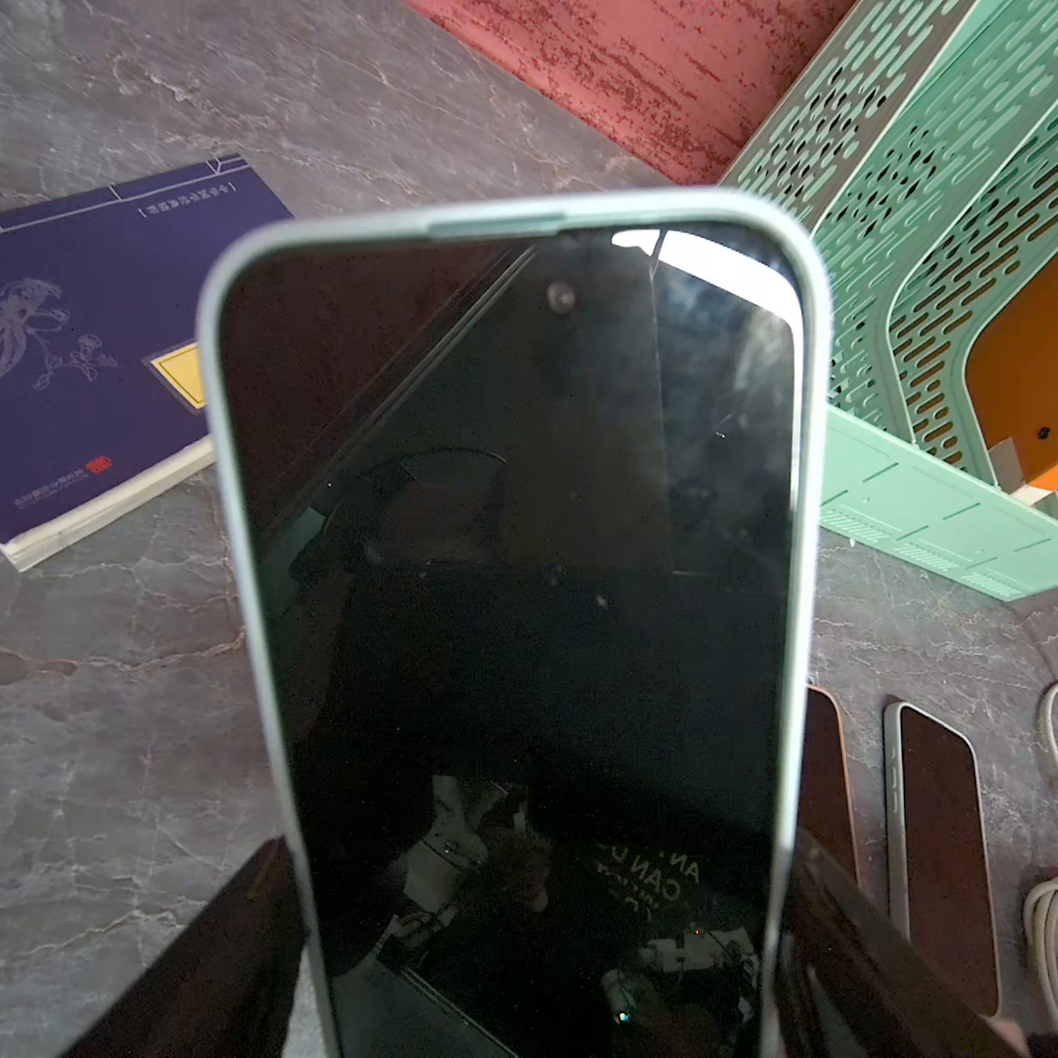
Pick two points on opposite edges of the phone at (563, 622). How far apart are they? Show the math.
Actual size ≈ 7.6 cm
Opposite edges: (247, 625), (809, 621)
Size in pixels = sqrt((809 - 247)^2 + (625 - 621)^2) = 562 px
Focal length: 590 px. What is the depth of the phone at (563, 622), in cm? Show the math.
Distance = focal length * actual size / size in pixels = 590 * 7.6 / 562 = 8.0 cm
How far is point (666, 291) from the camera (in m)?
0.07
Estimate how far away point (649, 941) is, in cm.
8.6
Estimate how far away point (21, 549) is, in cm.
20.2
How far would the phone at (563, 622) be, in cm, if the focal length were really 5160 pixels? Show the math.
Distance = focal length * actual size / size in pixels = 5160 * 7.6 / 562 = 69.8 cm
